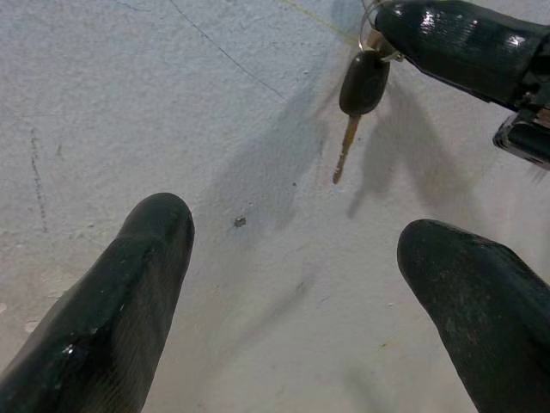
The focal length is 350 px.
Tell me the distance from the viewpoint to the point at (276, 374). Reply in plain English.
The depth of the point at (276, 374) is 31.4cm.
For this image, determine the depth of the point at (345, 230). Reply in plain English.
The point at (345, 230) appears at a camera distance of 25.9cm.
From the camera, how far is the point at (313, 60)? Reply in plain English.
The estimated depth of the point at (313, 60) from the camera is 19.4cm.
